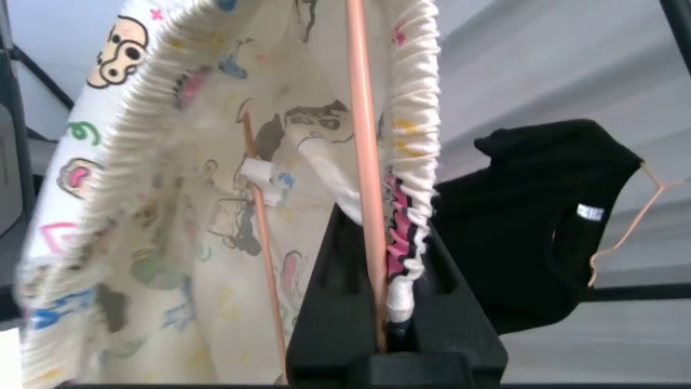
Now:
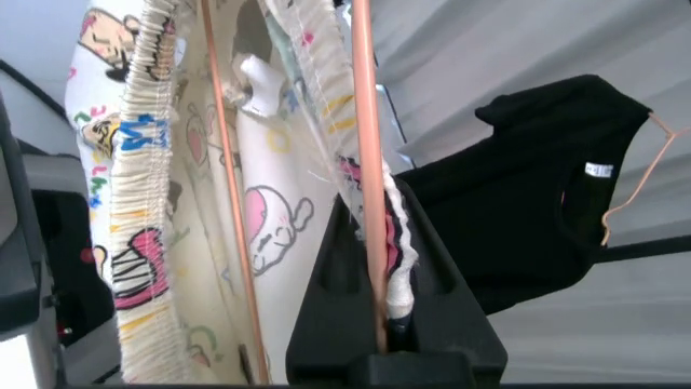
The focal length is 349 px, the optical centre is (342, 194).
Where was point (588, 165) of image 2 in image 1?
[580, 207]
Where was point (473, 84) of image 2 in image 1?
[474, 114]
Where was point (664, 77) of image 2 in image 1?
[657, 127]
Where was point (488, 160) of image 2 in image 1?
[484, 191]
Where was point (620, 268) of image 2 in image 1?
[603, 308]
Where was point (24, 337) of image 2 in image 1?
[16, 331]
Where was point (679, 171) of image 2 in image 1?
[665, 218]
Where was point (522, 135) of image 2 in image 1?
[518, 170]
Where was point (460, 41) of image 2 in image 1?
[465, 71]
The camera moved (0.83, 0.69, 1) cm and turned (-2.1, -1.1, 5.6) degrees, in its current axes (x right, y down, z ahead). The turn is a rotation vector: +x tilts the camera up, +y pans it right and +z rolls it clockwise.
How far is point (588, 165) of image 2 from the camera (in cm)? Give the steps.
In image 1: (580, 207)
Lens distortion: small
Corrected for the turn = (580, 207) rotated by (2.1, 1.1, -5.6) degrees = (590, 170)
Disparity in y = 170 - 165 = 5 px, too small to triangulate
Estimated depth ≈ 50.2 cm
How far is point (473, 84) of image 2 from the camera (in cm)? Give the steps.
In image 1: (474, 114)
Lens distortion: small
Corrected for the turn = (474, 114) rotated by (2.1, 1.1, -5.6) degrees = (474, 87)
Disparity in y = 87 - 84 = 3 px, too small to triangulate
Estimated depth ≈ 138.3 cm
